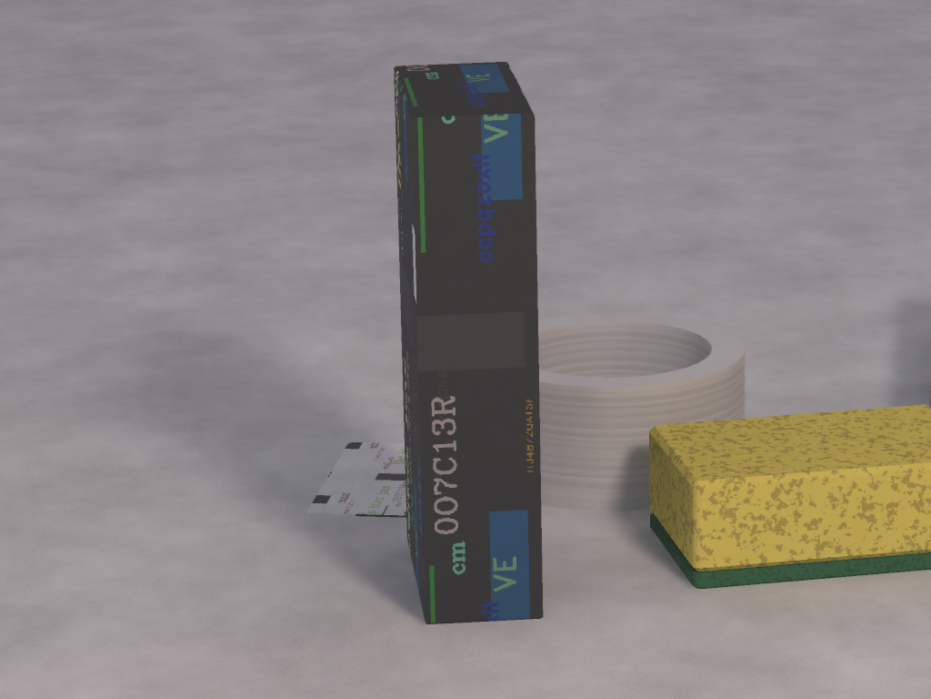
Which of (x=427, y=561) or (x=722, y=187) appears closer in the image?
(x=427, y=561)

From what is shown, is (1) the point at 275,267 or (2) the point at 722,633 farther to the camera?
(1) the point at 275,267

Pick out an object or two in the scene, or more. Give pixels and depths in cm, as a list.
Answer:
- box (469,340): 112.2 cm

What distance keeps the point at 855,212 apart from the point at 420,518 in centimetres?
59.0

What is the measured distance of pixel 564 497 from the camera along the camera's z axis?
1260 millimetres

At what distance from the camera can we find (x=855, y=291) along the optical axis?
5.066 feet

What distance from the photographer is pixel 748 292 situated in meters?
1.547

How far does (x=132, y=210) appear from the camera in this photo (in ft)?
5.652

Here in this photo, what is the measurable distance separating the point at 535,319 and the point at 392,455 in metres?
0.216

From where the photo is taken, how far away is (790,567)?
1.179 meters

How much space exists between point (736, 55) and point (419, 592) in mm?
954

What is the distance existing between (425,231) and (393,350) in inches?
14.19

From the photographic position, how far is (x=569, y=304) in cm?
153.4

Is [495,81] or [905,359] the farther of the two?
[905,359]

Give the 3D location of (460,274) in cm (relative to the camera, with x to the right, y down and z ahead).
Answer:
(-0.2, -2.5, 111.5)

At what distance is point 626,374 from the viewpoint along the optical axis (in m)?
1.334

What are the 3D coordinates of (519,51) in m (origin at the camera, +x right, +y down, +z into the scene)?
(0.033, -0.184, 2.097)

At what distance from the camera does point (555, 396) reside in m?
1.251
